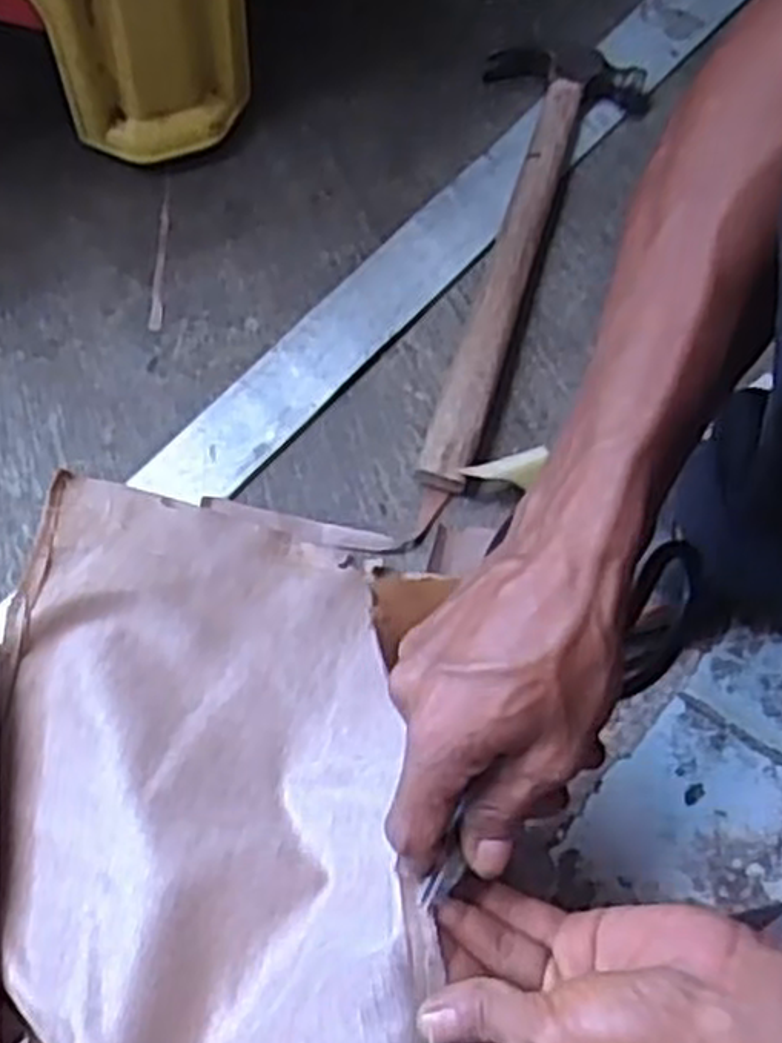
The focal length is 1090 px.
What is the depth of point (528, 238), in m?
0.66
